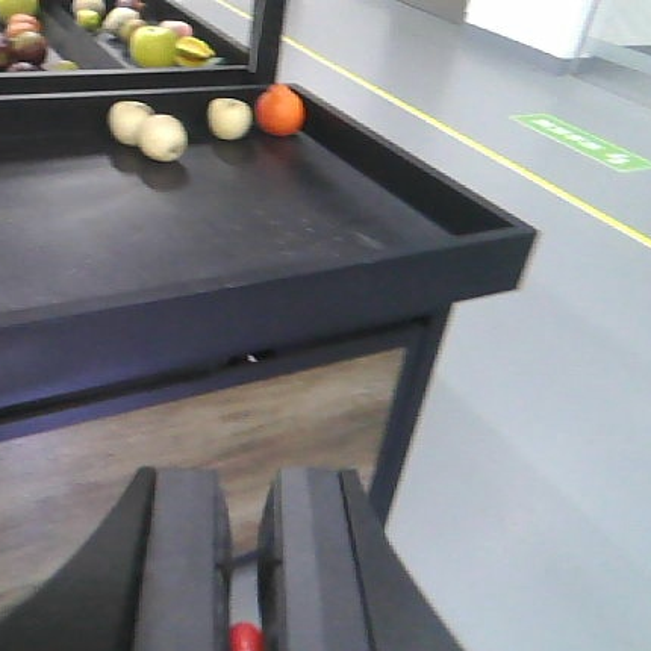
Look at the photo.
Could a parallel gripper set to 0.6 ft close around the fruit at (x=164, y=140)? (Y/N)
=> Y.
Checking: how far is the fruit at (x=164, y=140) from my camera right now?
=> 4.2 ft.
